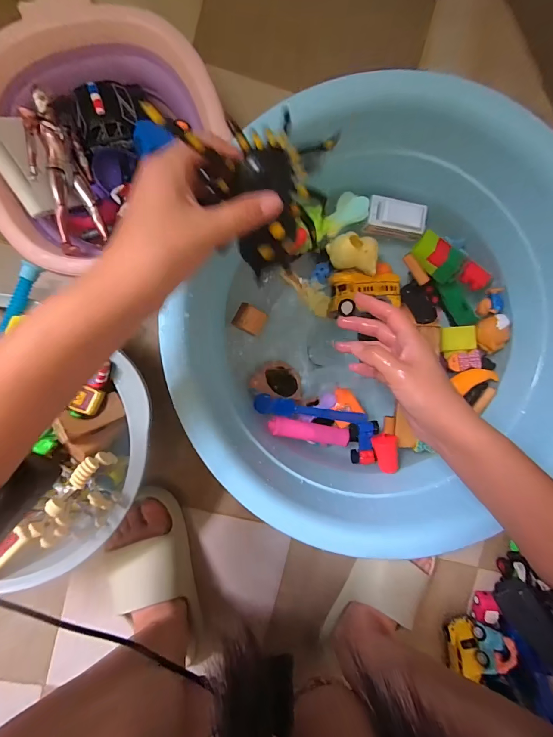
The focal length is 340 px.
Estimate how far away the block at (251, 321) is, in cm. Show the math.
Opposite edges: (236, 312), (264, 327)
Actual size ≈ 4.0 cm
Size in pixels = √((264 − 236)² + (327 − 312)²) = 32 px
Distance = focal length × actual size / size in pixels = 340 × 4.0 / 32 = 42.5 cm
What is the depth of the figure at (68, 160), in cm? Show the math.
Opposite edges: (33, 88), (103, 245)
Actual size ≈ 18.7 cm
Size in pixels = √((103 − 33)² + (245 − 88)²) = 172 px
Distance = focal length × actual size / size in pixels = 340 × 18.7 / 172 = 37.0 cm
